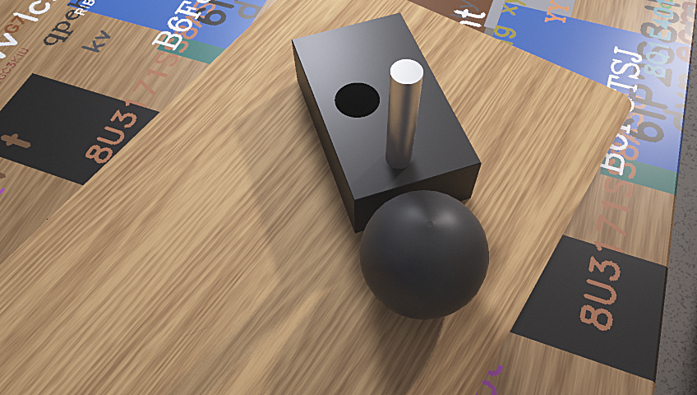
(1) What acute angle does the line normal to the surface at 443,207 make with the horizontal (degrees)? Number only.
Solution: 66
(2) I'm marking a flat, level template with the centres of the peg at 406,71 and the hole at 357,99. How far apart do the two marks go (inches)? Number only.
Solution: 1.9
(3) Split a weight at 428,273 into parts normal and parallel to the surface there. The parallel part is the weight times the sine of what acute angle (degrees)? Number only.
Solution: 38
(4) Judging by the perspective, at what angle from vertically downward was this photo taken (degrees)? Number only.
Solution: 31
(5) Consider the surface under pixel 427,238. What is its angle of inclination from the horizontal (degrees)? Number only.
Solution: 10
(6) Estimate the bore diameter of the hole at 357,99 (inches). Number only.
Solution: 1.1
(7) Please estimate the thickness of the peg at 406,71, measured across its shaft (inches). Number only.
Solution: 0.6
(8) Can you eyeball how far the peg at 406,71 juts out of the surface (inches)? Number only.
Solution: 2.8
